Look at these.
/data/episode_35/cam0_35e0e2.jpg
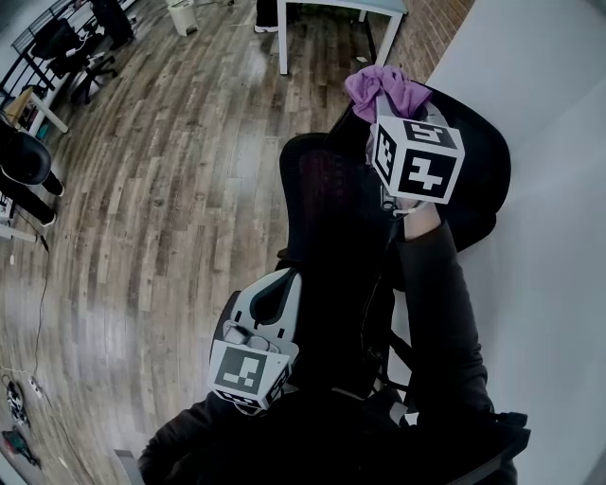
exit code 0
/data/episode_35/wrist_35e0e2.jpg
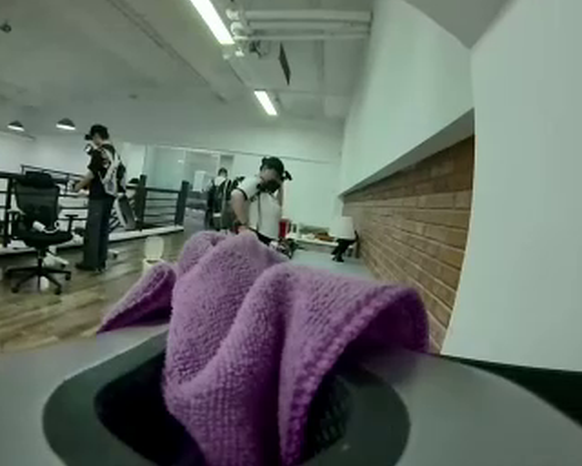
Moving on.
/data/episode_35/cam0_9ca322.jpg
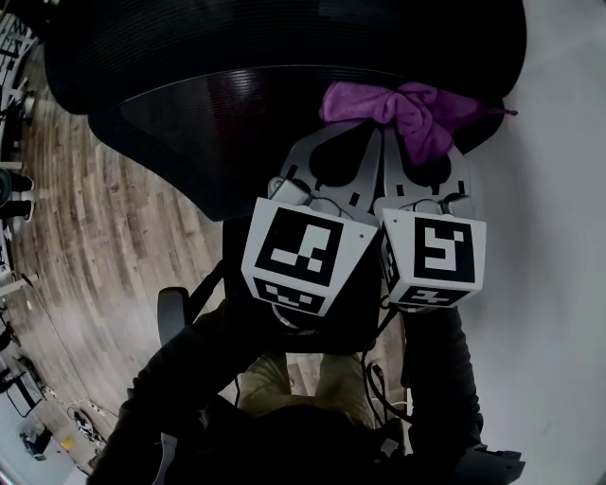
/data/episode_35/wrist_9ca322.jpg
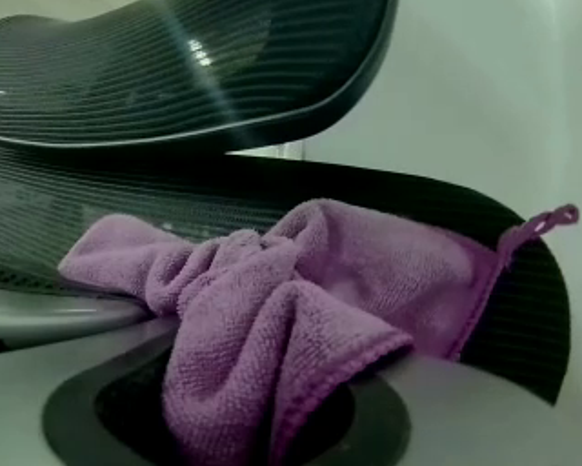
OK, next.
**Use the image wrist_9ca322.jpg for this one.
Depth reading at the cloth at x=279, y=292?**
Approximately 0.09 m

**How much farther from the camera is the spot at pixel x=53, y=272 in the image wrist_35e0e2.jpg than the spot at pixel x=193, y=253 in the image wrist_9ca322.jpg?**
2.08 m

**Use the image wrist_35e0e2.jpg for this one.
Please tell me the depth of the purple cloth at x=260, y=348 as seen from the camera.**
Approximately 0.08 m

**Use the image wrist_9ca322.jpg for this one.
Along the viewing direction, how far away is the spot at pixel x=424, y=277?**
Approximately 0.11 m

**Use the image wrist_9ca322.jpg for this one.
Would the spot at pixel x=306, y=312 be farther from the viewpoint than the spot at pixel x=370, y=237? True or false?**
False

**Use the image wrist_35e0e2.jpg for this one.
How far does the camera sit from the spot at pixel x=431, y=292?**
Approximately 1.00 m

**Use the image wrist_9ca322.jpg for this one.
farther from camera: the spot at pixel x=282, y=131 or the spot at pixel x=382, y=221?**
The spot at pixel x=382, y=221

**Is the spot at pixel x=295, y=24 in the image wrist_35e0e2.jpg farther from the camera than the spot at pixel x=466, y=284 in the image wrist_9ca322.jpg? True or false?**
True

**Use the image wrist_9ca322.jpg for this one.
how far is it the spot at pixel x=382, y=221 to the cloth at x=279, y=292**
Approximately 0.06 m

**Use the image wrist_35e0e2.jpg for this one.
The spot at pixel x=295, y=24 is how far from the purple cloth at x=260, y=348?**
Approximately 2.76 m

